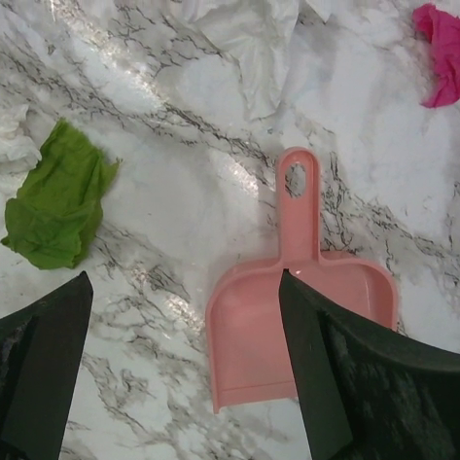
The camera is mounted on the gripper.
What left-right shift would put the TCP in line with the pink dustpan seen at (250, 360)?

Right 4.7 cm

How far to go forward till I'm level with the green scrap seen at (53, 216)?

8.2 cm

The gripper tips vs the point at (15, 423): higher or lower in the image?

Higher

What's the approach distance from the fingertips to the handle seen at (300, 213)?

9.4 cm

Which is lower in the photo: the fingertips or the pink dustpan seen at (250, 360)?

The pink dustpan seen at (250, 360)

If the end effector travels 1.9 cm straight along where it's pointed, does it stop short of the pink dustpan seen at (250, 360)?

Yes

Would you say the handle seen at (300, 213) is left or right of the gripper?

Right

